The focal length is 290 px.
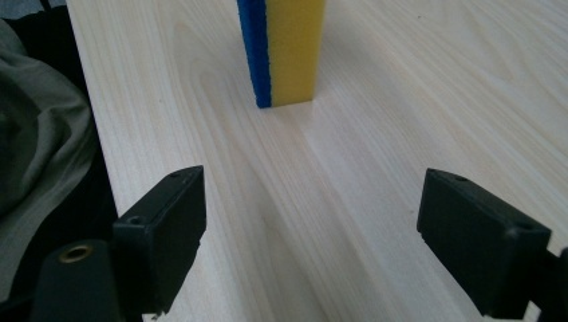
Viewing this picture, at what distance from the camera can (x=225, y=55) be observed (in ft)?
0.638

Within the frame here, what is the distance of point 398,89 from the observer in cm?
17.9

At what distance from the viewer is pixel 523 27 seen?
19.7 cm

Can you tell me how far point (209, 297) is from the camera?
13.4 centimetres

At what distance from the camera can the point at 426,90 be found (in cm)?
17.9

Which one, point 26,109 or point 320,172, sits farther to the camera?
point 26,109

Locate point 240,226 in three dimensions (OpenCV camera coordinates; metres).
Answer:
(-0.022, 0.033, 0.147)

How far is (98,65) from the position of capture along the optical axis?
0.194m

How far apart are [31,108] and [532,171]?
1.324ft

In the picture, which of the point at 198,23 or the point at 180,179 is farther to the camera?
the point at 198,23

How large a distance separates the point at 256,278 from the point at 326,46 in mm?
150

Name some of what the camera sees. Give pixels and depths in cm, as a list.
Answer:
- sponge (284, 51): 14.5 cm

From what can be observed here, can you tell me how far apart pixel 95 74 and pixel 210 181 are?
114mm

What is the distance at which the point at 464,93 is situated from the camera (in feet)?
0.580

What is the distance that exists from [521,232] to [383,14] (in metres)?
0.189

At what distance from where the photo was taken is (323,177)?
157 millimetres

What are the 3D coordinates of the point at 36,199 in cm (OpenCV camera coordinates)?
(-20.8, 3.2, 24.4)

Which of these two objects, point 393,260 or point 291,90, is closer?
point 393,260
